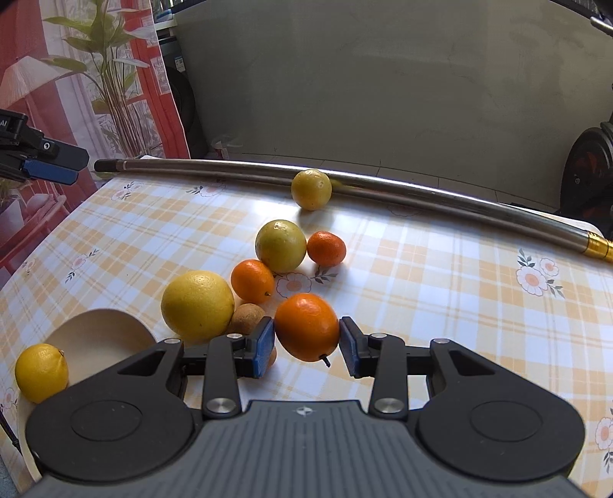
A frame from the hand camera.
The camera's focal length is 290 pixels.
To tow the big yellow fruit near (199,300) further from the centre of the photo, which side of it should the rope be tied to, left or right? Left.
Starting at the big yellow fruit near (199,300) and applying the offset to the lemon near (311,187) twice, on which side of the lemon do you land, left or right? Right.
First claim: the lemon is nearer the camera than the big yellow fruit near (199,300). Second claim: the big yellow fruit near (199,300) is nearer the camera than the lemon. Which is true, the second claim or the first claim? The second claim.
A robot must reject the incorrect claim about distance to the camera. Which does it reject: the big yellow fruit near (199,300) is nearer or the lemon is nearer? The lemon is nearer.
